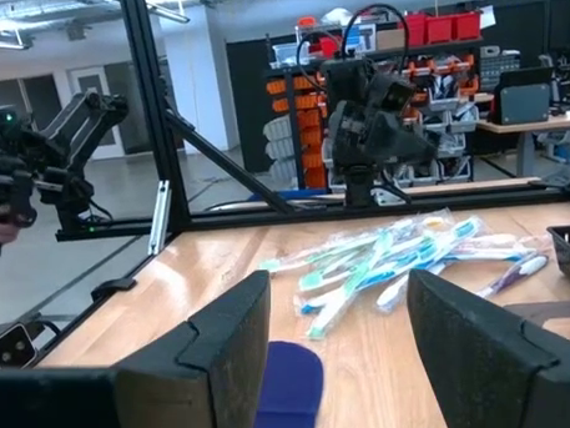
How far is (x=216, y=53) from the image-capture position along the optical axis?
507.0cm

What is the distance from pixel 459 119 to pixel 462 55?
0.333m

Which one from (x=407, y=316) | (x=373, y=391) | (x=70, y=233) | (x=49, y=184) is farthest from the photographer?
(x=70, y=233)

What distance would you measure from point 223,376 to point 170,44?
5618 millimetres

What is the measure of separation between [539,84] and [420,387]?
86.55 inches

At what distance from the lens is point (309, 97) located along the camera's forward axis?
8.745 feet

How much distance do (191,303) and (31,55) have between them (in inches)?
216.84

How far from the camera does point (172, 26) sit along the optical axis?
5.009 metres

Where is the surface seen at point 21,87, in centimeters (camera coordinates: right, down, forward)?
(-313.8, -150.4, 488.6)

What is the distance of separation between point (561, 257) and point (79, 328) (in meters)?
0.577

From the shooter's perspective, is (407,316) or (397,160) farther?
(397,160)

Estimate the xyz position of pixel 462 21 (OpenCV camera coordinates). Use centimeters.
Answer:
(93.1, -101.0, 207.9)

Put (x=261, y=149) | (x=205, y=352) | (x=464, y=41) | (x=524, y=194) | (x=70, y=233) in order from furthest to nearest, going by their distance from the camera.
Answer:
(x=261, y=149)
(x=464, y=41)
(x=70, y=233)
(x=524, y=194)
(x=205, y=352)

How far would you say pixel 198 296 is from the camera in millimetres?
538

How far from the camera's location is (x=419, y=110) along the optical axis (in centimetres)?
222.3

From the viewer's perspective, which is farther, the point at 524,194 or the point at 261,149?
the point at 261,149

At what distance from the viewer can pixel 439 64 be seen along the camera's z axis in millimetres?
2132

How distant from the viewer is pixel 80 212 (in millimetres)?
848

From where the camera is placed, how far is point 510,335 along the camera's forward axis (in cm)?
6.7

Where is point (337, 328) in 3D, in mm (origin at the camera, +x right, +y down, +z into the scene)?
(56, 122, 425)

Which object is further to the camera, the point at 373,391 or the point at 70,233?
the point at 70,233

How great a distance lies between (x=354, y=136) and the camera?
1.811 feet

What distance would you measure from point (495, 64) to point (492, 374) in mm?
5254
